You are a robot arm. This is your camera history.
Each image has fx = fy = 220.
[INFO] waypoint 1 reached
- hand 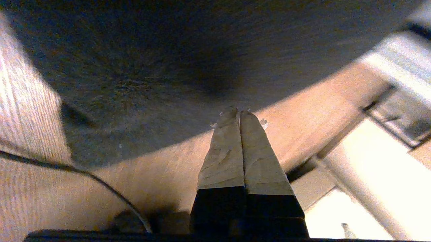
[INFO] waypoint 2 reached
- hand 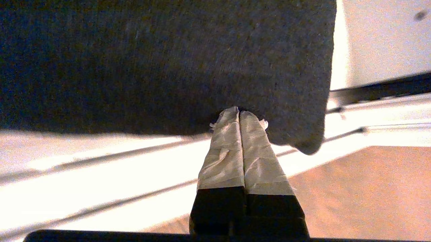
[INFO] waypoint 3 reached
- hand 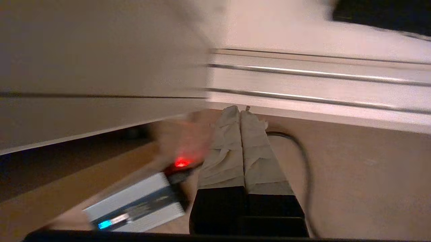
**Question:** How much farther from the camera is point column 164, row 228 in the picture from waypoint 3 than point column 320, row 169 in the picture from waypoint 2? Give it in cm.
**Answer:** 7.9 cm

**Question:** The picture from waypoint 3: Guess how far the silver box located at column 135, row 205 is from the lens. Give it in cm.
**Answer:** about 48.4 cm

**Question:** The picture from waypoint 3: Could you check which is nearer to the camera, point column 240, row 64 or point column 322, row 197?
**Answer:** point column 240, row 64

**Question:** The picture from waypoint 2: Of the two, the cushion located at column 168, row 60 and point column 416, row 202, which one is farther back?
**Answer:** point column 416, row 202

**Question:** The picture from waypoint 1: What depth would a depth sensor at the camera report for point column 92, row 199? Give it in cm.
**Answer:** about 51.0 cm

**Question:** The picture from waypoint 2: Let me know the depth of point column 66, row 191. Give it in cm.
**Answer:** about 19.2 cm

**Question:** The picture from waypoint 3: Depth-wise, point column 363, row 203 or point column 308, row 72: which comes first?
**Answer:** point column 308, row 72

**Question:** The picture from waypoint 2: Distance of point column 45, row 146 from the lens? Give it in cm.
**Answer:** about 18.9 cm

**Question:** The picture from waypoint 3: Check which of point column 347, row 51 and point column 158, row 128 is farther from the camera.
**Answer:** point column 158, row 128

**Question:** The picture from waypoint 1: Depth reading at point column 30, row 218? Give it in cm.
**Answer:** about 42.7 cm

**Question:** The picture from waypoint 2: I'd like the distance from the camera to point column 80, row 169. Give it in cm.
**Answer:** about 19.9 cm

